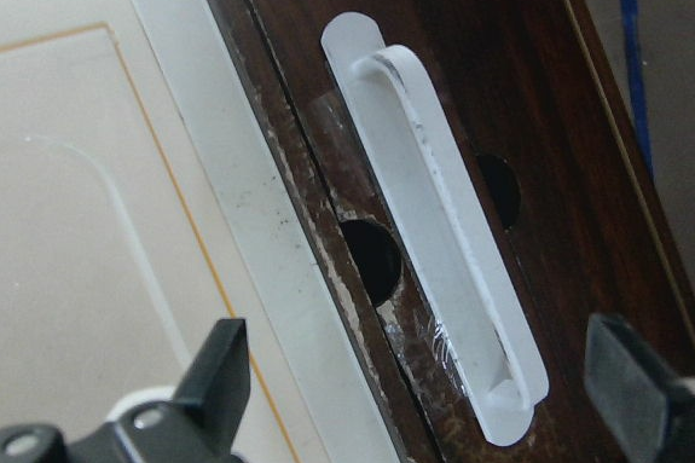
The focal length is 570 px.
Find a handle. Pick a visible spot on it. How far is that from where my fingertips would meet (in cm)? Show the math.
Where the fingertips would meet: at (416, 320), depth ≈ 15.9 cm
Handle: at (386, 87), depth ≈ 24.1 cm
Forward = object depth - fingertip depth = 24.1 - 15.9 = 8.2 cm
Right of the fingertips ≈ -0.7 cm
Down from the fingertips ≈ -7.9 cm
Total distance = √(forward² + right² + down²) = √(8.2² + (-0.7)² + (-7.9)²) = 11.4 cm
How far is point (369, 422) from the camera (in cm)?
24.0
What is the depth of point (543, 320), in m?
0.28
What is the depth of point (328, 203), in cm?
23.4
